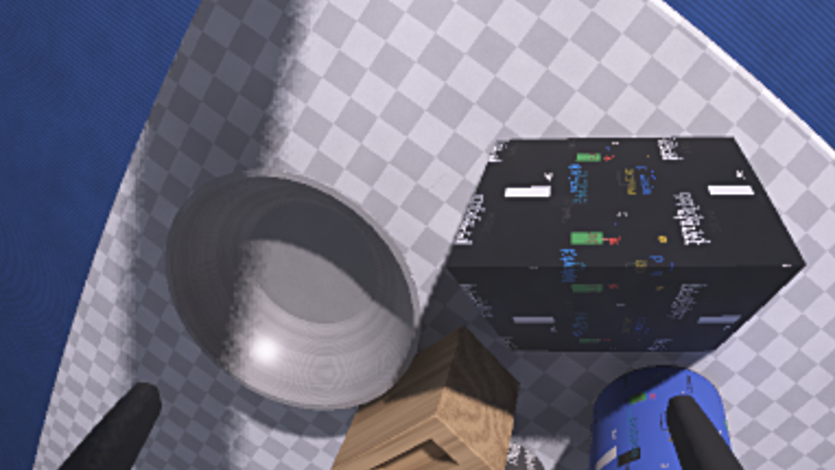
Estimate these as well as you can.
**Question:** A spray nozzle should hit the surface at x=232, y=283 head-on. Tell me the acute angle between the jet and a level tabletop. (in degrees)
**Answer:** 48

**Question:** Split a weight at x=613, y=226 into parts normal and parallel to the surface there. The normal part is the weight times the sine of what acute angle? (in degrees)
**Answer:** 0

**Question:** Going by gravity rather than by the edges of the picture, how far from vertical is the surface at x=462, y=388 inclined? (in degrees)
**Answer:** 0

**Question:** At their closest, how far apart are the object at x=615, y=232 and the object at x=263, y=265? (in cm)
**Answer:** 3.0

